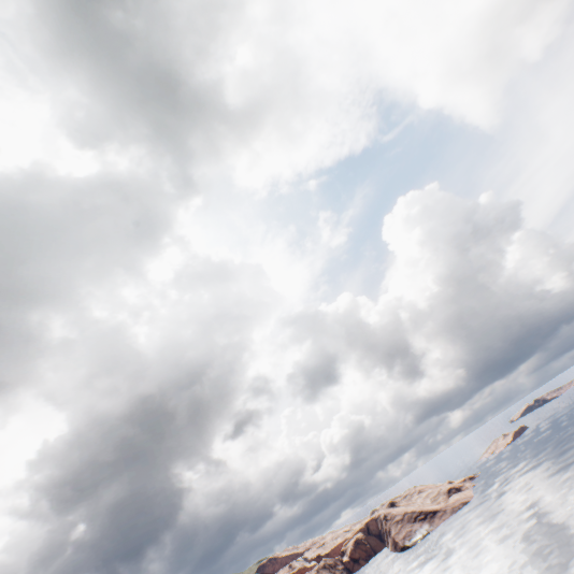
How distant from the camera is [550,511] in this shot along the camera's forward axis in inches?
2560

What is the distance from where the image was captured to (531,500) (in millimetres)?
76566

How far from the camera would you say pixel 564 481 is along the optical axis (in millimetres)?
75042

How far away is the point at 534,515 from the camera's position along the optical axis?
67.8m

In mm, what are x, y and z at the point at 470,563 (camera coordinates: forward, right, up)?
(65318, 34536, -52895)

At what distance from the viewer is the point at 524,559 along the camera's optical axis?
54250 millimetres

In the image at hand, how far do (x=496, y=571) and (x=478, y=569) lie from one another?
5.85 meters

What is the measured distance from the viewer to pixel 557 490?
238 feet

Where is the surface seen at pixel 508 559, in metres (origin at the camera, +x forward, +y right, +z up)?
(57.32, 36.57, -45.47)

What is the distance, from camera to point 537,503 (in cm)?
7256

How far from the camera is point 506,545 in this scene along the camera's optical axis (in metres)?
62.8

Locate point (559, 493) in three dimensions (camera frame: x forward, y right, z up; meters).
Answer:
(70.14, 54.34, -41.82)

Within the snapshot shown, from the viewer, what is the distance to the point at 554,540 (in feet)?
178
